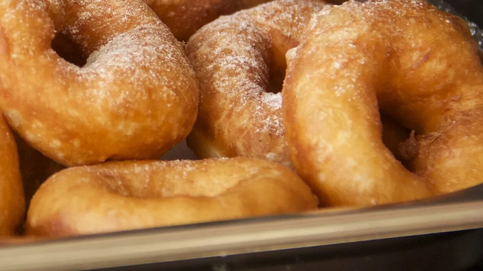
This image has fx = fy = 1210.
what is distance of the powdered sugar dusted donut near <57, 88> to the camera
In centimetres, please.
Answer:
40.7 cm
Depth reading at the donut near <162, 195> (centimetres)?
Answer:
39.8 cm
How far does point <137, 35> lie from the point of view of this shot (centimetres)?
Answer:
43.9 cm
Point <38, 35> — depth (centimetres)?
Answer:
41.5 cm
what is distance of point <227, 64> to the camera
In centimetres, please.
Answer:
45.8 cm
